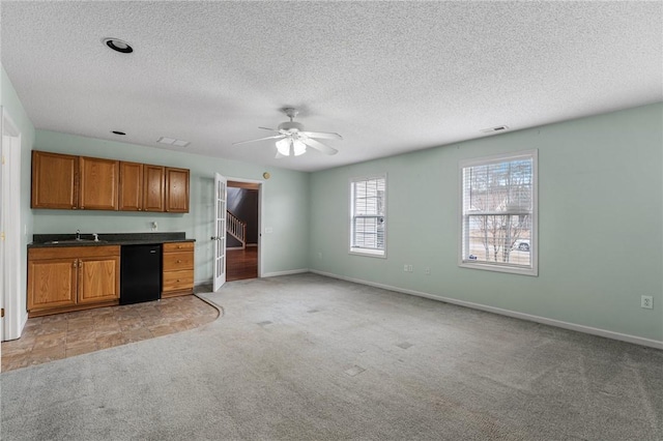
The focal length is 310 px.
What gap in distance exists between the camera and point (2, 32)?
2.05m

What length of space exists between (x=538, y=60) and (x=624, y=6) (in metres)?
0.59

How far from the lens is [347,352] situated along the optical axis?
2951 mm

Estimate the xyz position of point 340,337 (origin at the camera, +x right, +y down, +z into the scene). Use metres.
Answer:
(0.09, 1.25, 3.31)

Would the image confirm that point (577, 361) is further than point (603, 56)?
Yes

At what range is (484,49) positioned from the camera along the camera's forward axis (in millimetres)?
2203

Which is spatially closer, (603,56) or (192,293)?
(603,56)

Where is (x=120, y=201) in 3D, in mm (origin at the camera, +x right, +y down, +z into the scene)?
(-3200, -291, 4730)

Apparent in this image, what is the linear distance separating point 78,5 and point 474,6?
229 centimetres

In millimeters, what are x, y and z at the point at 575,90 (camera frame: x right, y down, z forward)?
(2237, -1192, 2857)

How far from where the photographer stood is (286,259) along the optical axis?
715 cm

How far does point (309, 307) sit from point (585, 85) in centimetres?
391

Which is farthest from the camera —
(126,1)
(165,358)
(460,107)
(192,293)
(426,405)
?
(192,293)

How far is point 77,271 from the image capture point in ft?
13.4

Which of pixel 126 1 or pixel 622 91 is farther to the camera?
pixel 622 91

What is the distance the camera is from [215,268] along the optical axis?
17.5 feet

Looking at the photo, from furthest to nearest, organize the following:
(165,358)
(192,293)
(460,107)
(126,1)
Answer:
1. (192,293)
2. (460,107)
3. (165,358)
4. (126,1)

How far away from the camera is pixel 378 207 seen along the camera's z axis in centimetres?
606

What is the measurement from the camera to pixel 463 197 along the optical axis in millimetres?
4699

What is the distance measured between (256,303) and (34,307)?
2.63 meters

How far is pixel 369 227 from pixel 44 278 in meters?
4.97

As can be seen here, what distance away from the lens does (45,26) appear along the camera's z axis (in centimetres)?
200

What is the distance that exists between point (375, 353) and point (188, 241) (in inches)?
143
